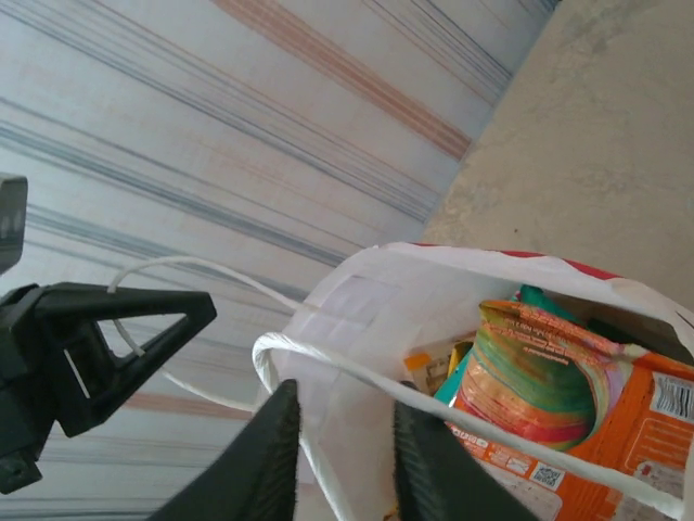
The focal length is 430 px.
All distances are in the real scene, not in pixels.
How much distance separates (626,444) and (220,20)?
0.48 meters

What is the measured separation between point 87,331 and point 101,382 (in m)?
0.03

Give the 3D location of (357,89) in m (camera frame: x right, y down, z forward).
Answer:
(0.016, -0.207, 0.524)

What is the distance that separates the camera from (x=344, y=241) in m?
0.61

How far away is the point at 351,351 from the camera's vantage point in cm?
27.7

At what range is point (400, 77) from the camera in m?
0.54

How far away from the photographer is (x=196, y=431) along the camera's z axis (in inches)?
26.24

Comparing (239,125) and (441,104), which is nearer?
(239,125)

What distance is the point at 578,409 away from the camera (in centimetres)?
18.6

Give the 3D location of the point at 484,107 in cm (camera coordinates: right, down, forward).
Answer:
(19.9, -21.3, 60.5)

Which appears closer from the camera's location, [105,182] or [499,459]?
[499,459]

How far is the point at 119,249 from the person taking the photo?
0.50 meters

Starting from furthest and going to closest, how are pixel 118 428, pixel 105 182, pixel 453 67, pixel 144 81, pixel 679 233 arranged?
1. pixel 118 428
2. pixel 453 67
3. pixel 105 182
4. pixel 144 81
5. pixel 679 233

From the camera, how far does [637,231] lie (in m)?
0.36

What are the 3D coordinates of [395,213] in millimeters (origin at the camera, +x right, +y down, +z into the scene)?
(74, -65, 626)

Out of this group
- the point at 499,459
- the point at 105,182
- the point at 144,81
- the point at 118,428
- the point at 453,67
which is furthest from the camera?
the point at 118,428

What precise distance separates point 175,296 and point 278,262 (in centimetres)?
36.5

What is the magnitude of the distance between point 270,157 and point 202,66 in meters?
0.12

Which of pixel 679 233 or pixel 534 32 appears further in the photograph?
pixel 534 32

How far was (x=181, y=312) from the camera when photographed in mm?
227

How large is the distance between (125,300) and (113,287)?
0.02 metres

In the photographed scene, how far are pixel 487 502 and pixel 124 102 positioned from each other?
0.49 meters

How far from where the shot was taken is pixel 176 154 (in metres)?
0.48
